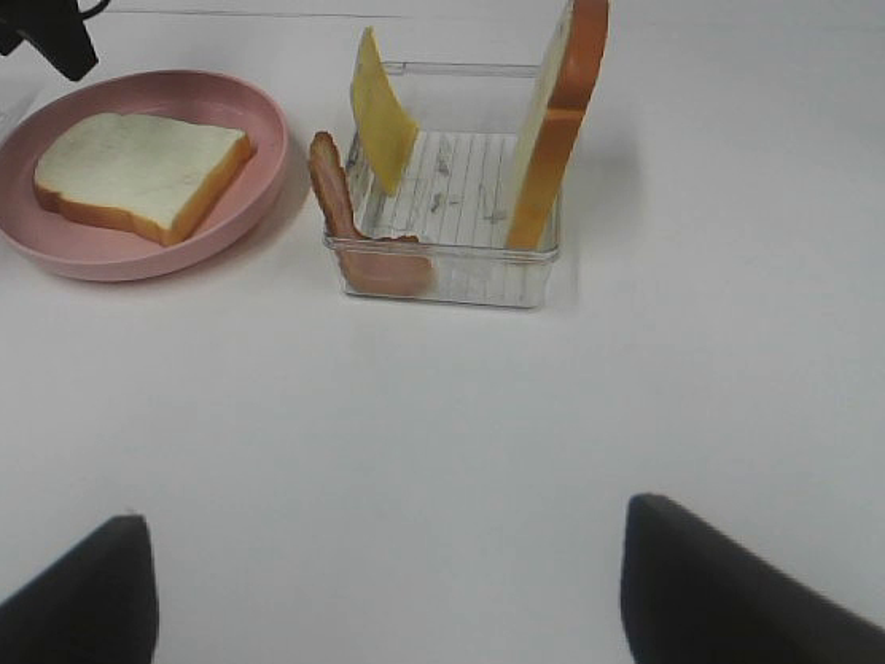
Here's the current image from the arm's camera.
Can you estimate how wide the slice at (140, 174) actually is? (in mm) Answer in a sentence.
I'd estimate 127 mm.
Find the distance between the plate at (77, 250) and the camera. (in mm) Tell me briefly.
Maybe 516 mm.
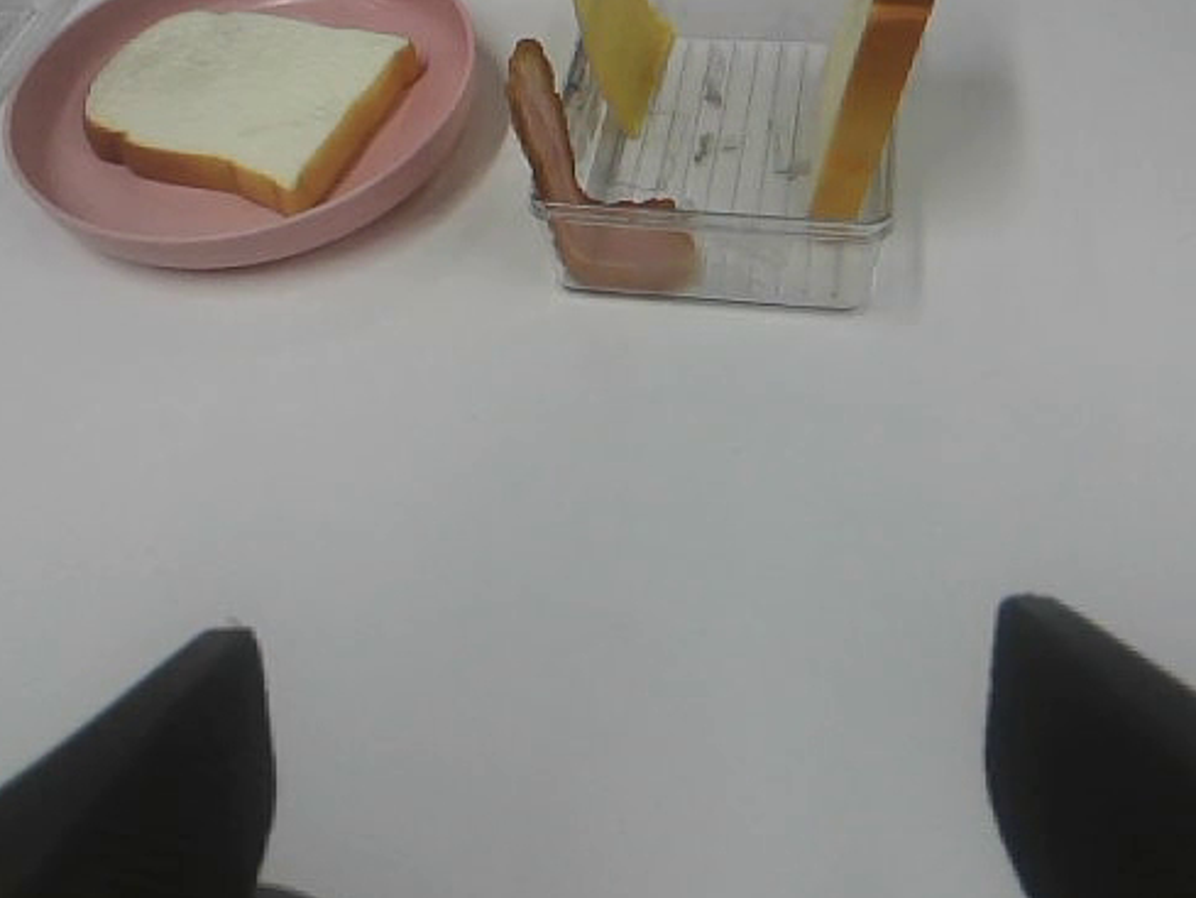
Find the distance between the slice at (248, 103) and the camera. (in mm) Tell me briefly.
Maybe 531 mm.
